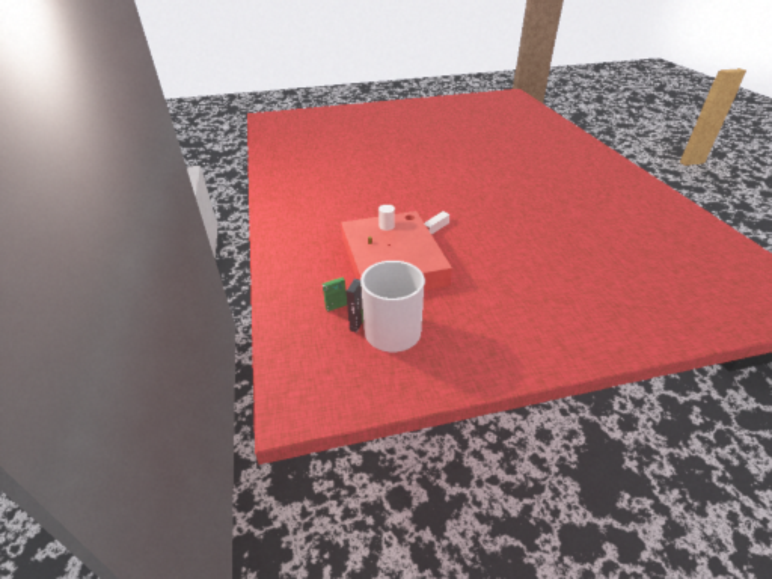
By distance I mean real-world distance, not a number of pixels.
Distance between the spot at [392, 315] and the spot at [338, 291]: 14 centimeters
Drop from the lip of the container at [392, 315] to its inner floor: 11 centimeters
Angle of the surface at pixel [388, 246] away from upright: 90 deg
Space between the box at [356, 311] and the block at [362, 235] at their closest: 4 centimeters
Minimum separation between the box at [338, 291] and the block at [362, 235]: 3 centimeters
